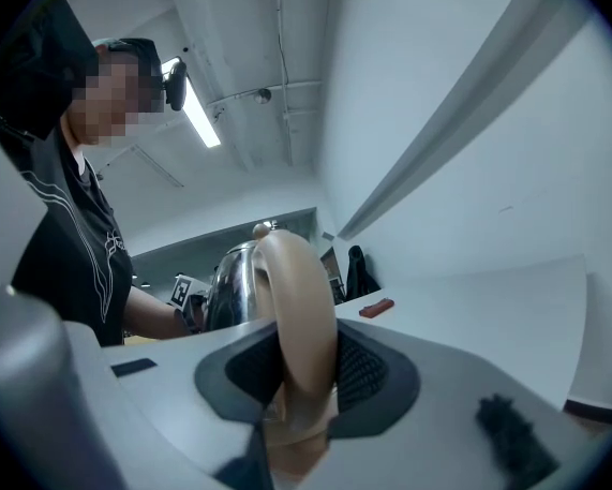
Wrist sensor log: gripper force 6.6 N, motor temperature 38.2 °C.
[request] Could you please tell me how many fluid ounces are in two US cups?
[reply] 16 fluid ounces
[request] Which is the more distant of pixel (378, 176) and pixel (210, 173)?
[reply] pixel (210, 173)
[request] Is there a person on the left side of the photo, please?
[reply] Yes, a person is standing on the left side.
[request] Can you tell how far the tan handle seen at (299, 316) is from the camera? [cm]
[reply] 8
[request] How far from the camera would you say pixel (263, 151) is? [cm]
[reply] 274
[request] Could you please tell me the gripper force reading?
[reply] 6.6 N
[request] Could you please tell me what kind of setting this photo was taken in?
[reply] An indoor room with pale walls
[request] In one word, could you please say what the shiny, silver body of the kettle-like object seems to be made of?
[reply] Metal
